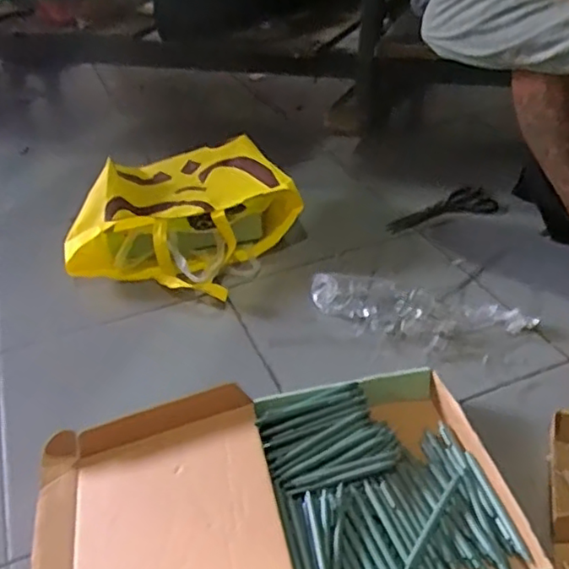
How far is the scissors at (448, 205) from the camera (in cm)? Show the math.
Edges: (386, 227), (499, 205)
Physical span across the view: about 23.7 cm
Apparent span = sqrt((499 - 386)^2 + (227 - 205)^2) = 115 px
Focal length: about 630 px
Distance = focal length * physical span / apparent span = 630 * 23.7 / 115 = 129.8 cm
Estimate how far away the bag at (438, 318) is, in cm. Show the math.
Edges: (313, 276), (538, 326)
Physical span across the view: about 37.3 cm
Apparent span = sqrt((538 - 313)^2 + (326 - 276)^2) = 230 px
Distance = focal length * physical span / apparent span = 630 * 37.3 / 230 = 102.2 cm
